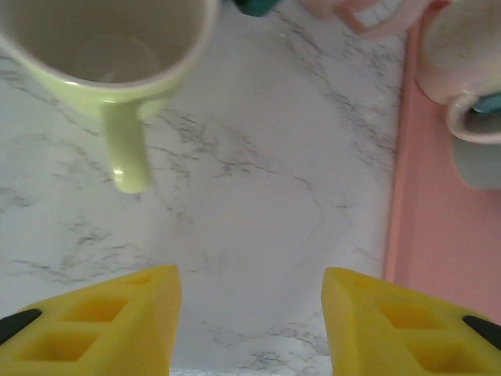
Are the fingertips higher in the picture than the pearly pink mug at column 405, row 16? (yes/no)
No.
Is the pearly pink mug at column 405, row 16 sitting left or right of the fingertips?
right
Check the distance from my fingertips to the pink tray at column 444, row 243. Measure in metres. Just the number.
0.273
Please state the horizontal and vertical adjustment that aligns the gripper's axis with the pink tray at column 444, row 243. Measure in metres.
0.184 right, 0.119 down
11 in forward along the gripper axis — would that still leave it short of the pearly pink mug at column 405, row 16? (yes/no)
No.
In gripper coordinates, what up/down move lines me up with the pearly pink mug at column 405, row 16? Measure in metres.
0.072 up
